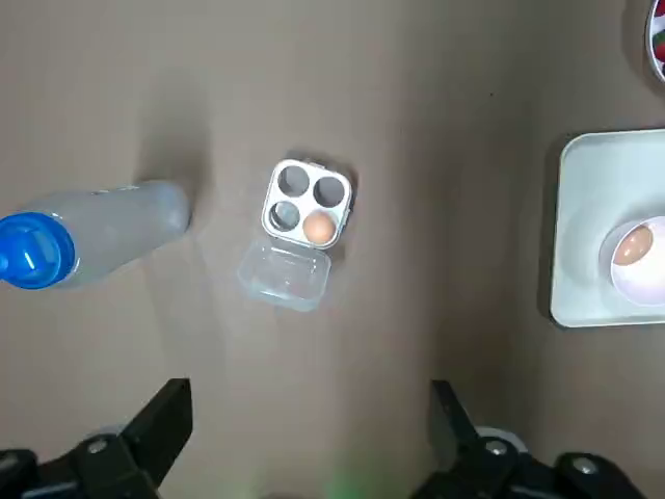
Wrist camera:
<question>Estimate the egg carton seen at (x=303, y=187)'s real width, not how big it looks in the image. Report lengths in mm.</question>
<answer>Somewhere near 109 mm.</answer>
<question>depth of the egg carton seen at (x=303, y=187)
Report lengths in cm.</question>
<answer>Its depth is about 53 cm.</answer>
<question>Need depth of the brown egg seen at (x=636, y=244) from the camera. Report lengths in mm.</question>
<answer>517 mm.</answer>
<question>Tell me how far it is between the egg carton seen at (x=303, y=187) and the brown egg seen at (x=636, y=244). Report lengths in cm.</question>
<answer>Straight line: 44 cm.</answer>
